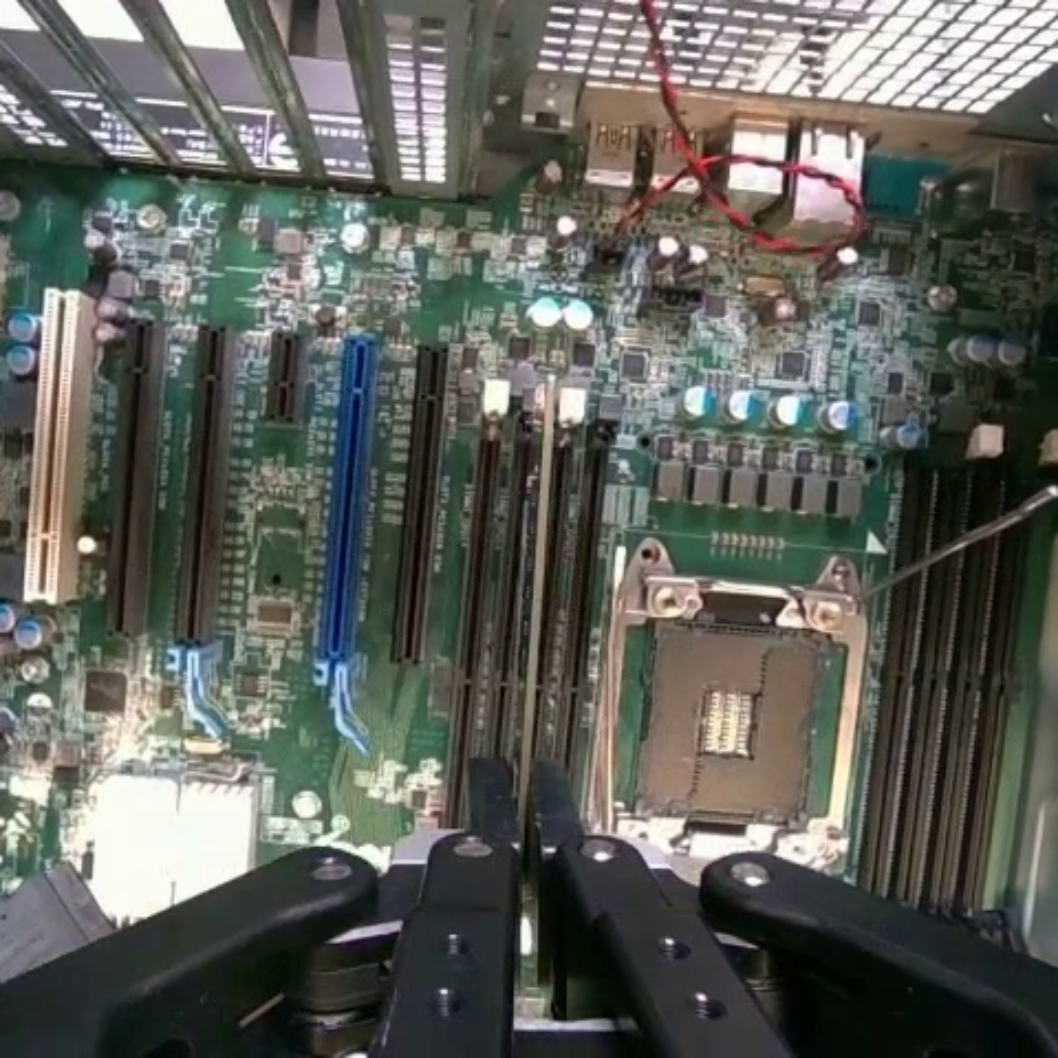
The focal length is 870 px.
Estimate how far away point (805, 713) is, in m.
0.253
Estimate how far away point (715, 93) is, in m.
0.209
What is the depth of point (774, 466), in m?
0.250
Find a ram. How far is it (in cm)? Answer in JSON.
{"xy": [527, 618], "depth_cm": 24.8}
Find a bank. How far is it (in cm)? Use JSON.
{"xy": [580, 596], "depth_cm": 24.9}
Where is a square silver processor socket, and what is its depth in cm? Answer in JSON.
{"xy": [730, 719], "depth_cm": 25.3}
